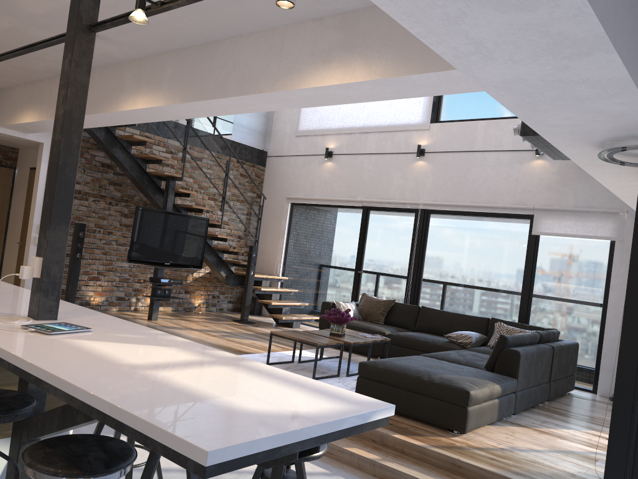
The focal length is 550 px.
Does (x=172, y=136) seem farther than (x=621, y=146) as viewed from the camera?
Yes

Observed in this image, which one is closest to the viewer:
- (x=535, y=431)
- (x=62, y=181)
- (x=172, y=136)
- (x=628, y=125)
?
(x=62, y=181)

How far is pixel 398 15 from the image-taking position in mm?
1942

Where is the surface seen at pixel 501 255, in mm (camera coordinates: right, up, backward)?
(2417, -98, -7301)

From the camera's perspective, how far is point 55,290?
2.65 meters

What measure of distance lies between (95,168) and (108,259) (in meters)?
1.29

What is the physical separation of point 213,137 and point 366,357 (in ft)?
14.9

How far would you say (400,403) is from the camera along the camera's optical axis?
4.35 metres

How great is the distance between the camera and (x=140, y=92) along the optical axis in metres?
4.70

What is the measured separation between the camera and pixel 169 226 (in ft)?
24.6

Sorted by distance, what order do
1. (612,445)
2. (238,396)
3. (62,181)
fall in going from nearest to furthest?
1. (238,396)
2. (62,181)
3. (612,445)

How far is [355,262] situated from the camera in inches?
345

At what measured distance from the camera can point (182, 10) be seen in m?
3.65

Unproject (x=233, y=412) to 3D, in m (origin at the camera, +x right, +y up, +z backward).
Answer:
(-0.24, -0.47, -1.56)

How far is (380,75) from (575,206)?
453cm

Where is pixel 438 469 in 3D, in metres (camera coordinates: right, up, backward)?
(0.78, -1.44, -3.60)

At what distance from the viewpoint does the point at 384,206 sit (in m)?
8.43

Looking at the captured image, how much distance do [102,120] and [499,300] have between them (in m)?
5.23

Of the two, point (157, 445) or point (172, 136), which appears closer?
point (157, 445)

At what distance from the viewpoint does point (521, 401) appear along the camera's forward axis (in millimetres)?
4903

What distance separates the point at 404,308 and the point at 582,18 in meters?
5.93

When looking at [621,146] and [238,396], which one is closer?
[238,396]

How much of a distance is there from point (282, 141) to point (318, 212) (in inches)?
61.9
